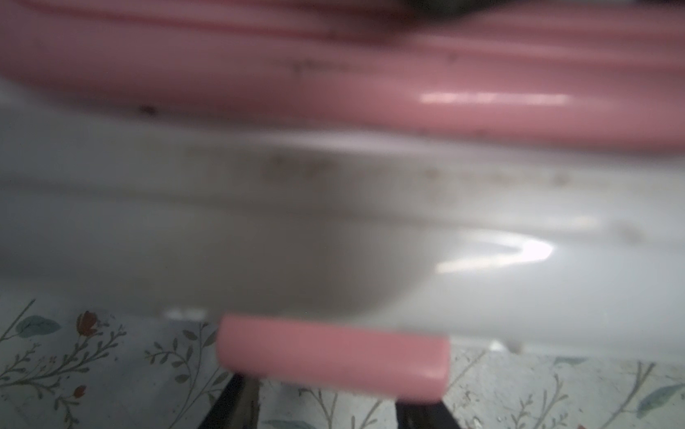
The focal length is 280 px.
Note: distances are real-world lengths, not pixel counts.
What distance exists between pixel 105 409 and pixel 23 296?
73mm

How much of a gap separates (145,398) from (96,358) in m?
0.03

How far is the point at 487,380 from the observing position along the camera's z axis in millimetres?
143

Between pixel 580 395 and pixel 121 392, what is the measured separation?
0.23 metres

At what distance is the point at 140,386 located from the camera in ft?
0.44

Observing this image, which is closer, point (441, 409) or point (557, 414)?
point (441, 409)

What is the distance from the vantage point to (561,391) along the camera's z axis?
14.3 centimetres

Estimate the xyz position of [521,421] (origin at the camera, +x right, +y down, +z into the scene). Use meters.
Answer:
(0.087, 0.094, 0.140)

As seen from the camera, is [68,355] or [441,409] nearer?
[441,409]

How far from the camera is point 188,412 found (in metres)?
0.13

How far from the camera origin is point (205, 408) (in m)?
0.13

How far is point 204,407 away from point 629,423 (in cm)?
20.7

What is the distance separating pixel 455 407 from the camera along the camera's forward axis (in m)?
0.14

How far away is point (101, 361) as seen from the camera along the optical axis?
5.33 inches

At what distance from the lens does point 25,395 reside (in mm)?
131

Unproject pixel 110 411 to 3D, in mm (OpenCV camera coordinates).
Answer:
(-116, 92, 132)

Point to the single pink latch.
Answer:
(332, 359)
